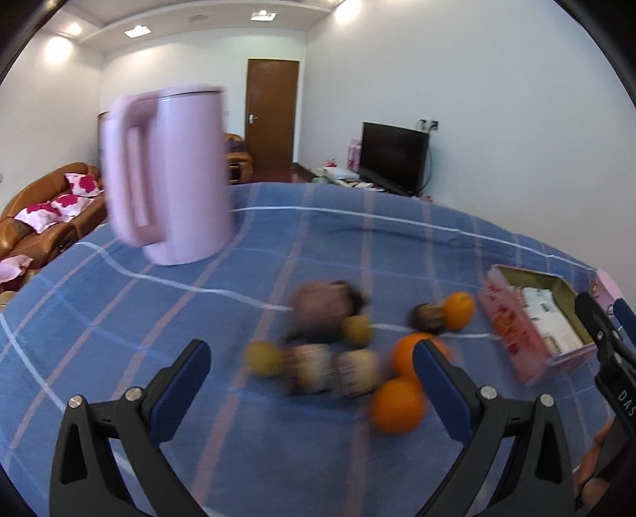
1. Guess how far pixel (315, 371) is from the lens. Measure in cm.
I'd say 14.8 centimetres.
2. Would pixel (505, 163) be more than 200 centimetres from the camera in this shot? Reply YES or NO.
NO
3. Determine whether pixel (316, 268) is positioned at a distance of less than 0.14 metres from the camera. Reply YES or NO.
NO
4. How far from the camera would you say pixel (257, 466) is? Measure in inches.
That's 4.3 inches.
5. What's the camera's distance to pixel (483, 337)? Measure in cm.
It's roughly 20.5 centimetres from the lens.
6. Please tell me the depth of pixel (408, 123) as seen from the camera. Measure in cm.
It's about 151.8 centimetres away.
